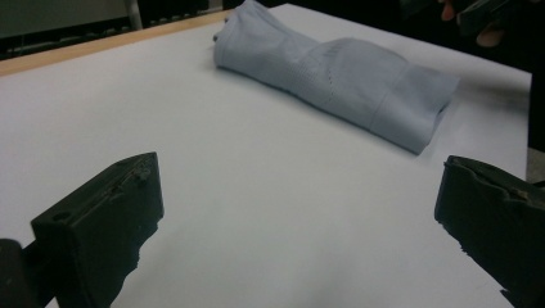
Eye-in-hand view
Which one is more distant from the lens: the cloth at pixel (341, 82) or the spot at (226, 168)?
the cloth at pixel (341, 82)
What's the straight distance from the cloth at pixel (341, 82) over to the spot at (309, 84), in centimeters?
3.5 centimeters
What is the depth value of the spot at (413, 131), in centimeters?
26.8 centimeters
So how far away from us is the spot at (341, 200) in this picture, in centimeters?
22.0 centimeters
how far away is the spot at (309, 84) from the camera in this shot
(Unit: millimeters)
306 millimeters
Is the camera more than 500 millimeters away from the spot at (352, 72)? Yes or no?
no
